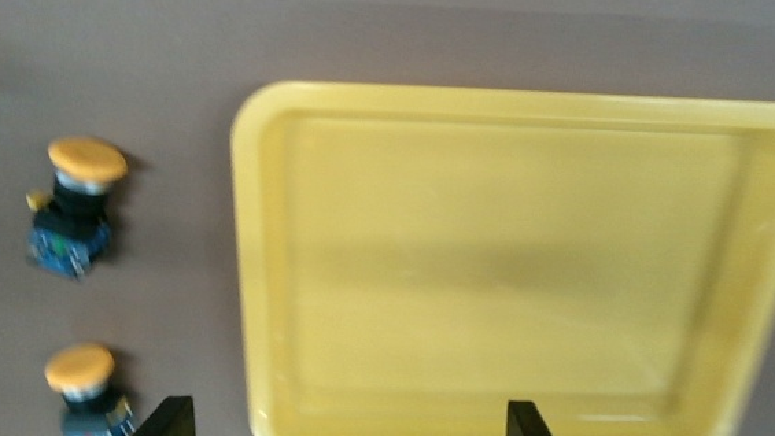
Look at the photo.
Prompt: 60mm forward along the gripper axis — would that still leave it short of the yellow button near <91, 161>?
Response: yes

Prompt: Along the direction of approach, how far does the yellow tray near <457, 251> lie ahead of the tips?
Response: Still 7.0in.

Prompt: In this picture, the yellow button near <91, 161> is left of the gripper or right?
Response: Left, no doubt.

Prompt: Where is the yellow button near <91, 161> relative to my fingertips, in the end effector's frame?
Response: You'd move 6.0in to the left, 3.0in up and 5.4in forward.

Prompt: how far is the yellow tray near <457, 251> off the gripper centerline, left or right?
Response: It comes to 2.1in to the right.

